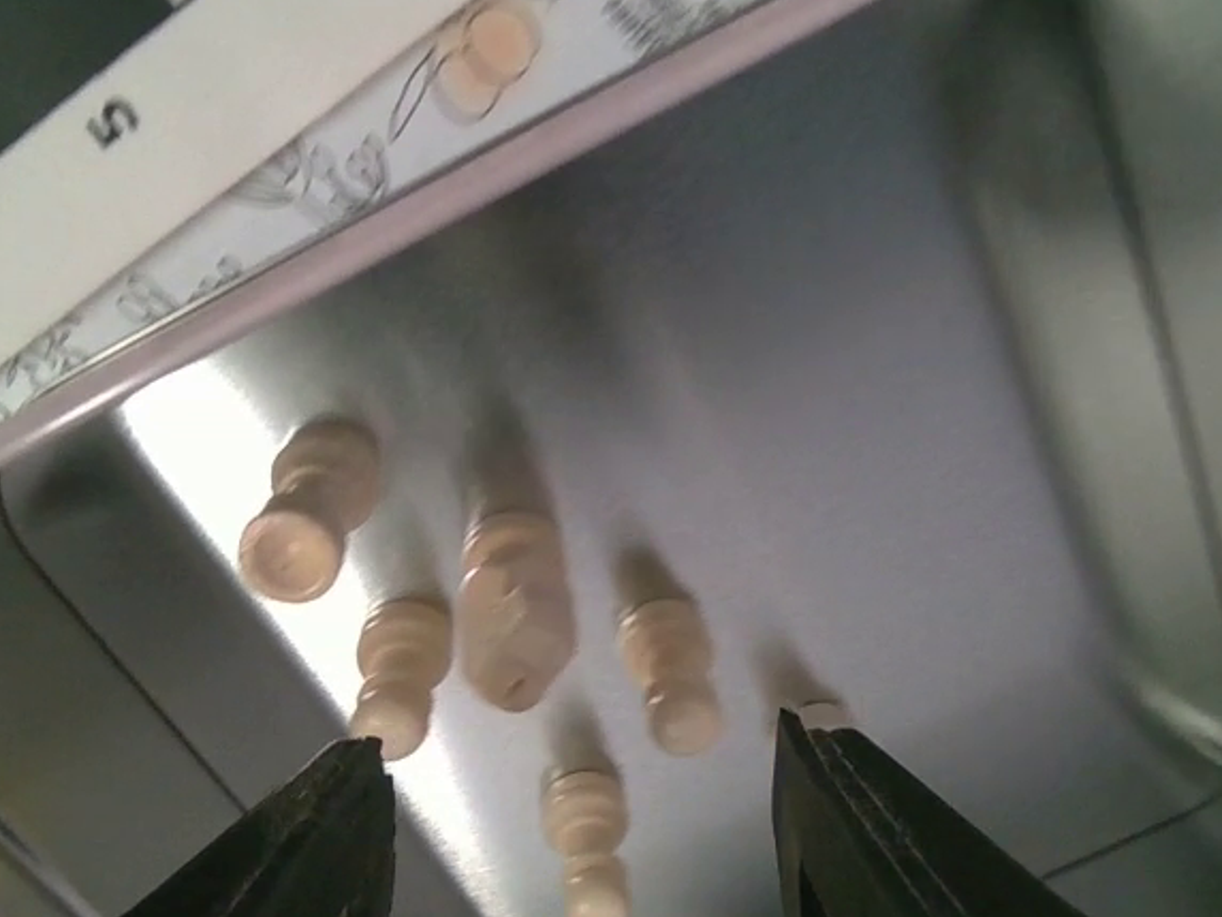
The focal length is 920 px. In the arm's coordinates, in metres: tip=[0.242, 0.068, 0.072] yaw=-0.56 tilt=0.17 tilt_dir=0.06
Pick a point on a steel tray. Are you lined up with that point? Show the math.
Steel tray: at (958, 259)
Spot straight below the gripper: (557, 542)
Error right in the picture ≈ 0.066 m
Error up in the picture ≈ 0.043 m
Picture right, in the arm's axes = (cos(yaw), sin(yaw)) = (cos(-0.56), sin(-0.56)) = (0.847, -0.531)
Picture up, in the arm's axes = (-sin(yaw), cos(yaw)) = (0.531, 0.847)
Move = error right · picture right + error up · picture up = 0.066 · (0.847, -0.531) + 0.043 · (0.531, 0.847) = (0.079, 0.001) m
Target = tip + move = (0.242, 0.068) + (0.079, 0.001) = (0.321, 0.069) m
Length of the move = √(0.079² + 0.001²) = 0.079 m
Lined up (within 0.02 m)? 0.079 ≥ 0.02, so no
